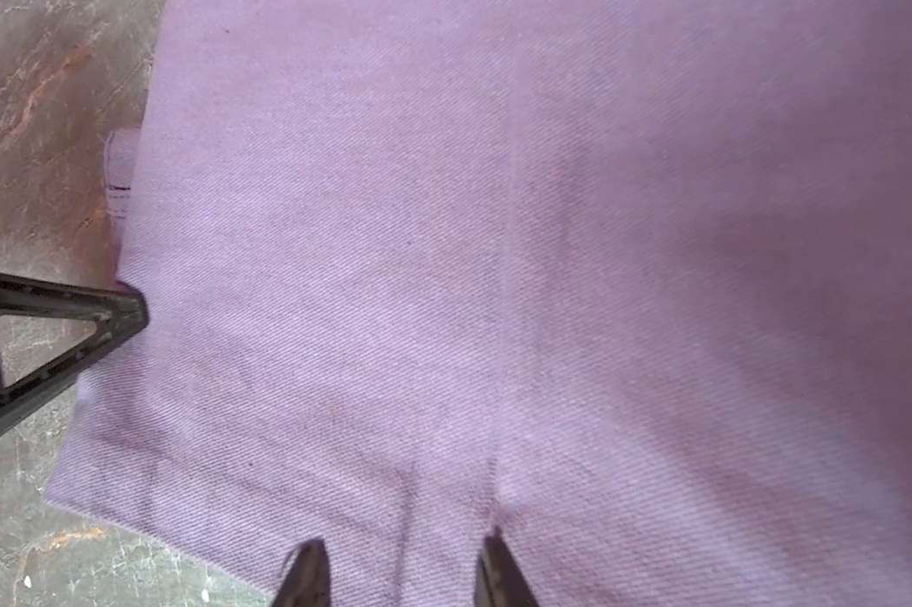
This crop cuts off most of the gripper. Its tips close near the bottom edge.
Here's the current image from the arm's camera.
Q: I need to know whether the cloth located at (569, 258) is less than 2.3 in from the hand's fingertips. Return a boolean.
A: false
